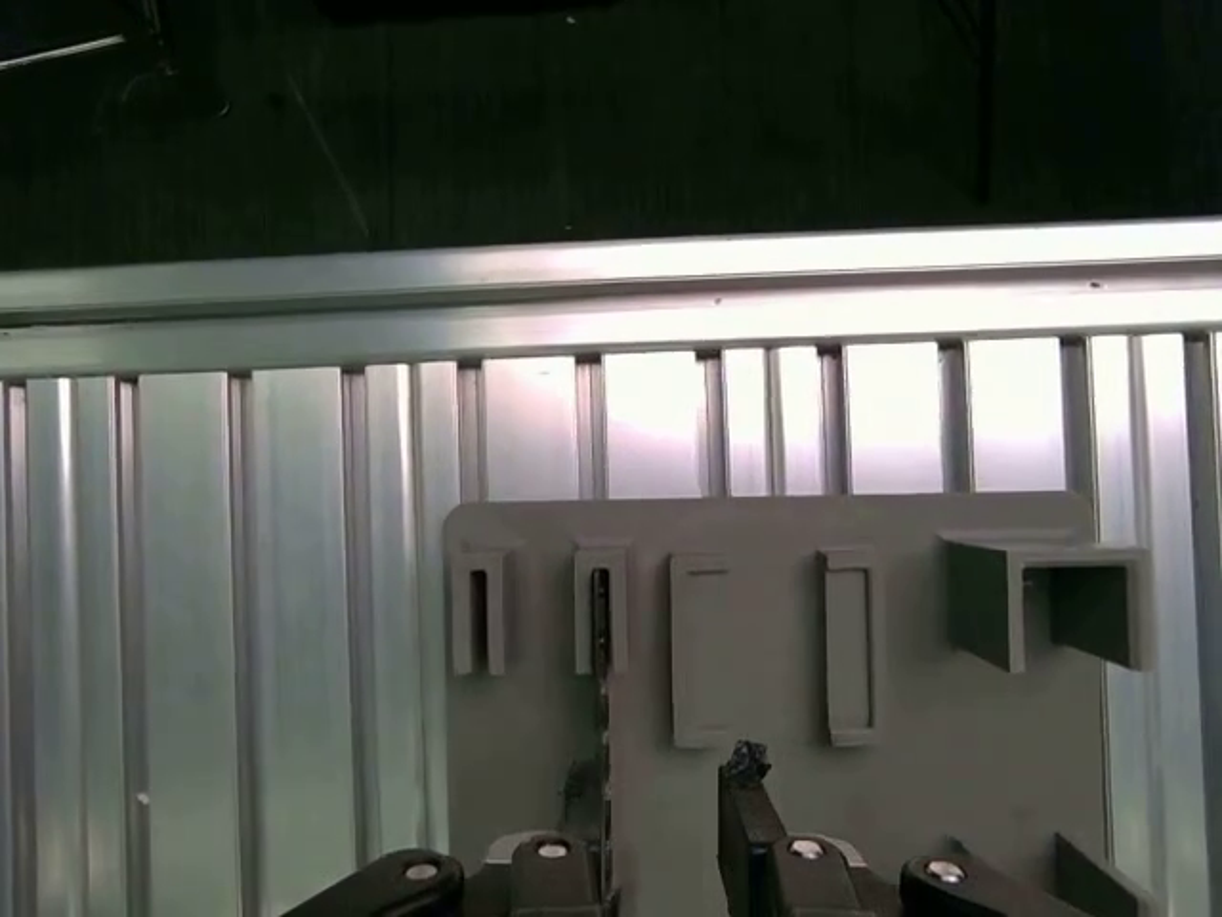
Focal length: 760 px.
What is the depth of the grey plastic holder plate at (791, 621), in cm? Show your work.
Actual size ≈ 20.9 cm
Opposite edges: (449, 712), (1102, 699)
Size in the image = sqrt((1102 - 449)^2 + (712 - 699)^2) = 653 px
Depth = focal length * actual size / size in the image = 760 * 20.9 / 653 = 24.3 cm
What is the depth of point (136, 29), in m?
1.077
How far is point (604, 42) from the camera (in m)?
1.079
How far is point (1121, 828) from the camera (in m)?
0.244
